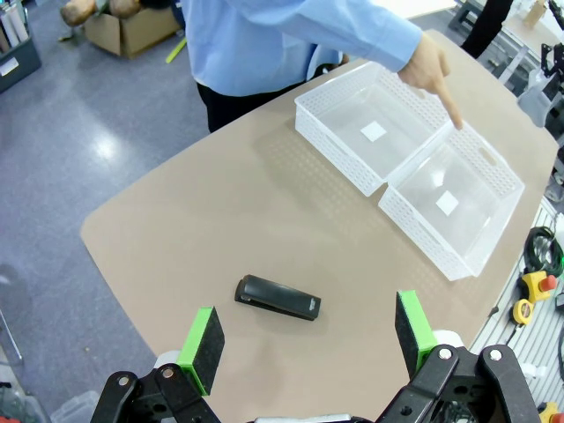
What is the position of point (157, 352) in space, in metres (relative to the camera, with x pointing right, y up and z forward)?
(-0.179, -0.191, 0.402)

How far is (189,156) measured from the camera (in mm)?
541

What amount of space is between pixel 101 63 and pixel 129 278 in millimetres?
2132

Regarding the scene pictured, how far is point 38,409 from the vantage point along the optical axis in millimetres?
879

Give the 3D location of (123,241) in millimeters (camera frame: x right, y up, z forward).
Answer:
(-252, -39, 462)

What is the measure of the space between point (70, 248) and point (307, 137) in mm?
1324

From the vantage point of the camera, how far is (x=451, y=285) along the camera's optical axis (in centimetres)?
51.0

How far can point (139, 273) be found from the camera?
0.446m

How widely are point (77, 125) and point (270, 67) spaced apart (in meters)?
1.605

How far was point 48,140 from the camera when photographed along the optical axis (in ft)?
5.053

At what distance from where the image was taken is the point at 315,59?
66.6 cm

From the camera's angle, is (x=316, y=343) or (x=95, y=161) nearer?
(x=316, y=343)

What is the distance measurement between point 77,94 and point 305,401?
2.205 m

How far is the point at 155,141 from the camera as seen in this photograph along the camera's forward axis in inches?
63.84

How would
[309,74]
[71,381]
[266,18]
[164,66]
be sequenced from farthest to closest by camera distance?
[164,66] > [71,381] > [309,74] > [266,18]

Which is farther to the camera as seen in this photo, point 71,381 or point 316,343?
point 71,381

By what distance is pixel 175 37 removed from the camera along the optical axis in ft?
6.612

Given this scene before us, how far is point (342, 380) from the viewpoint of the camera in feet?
1.382

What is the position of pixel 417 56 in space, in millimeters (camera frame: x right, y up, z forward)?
(187, 224, 381)

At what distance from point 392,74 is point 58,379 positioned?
5.430ft

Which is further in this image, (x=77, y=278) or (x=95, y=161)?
(x=95, y=161)

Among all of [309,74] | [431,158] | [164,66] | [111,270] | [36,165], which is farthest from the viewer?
[164,66]

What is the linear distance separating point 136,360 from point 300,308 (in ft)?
3.519
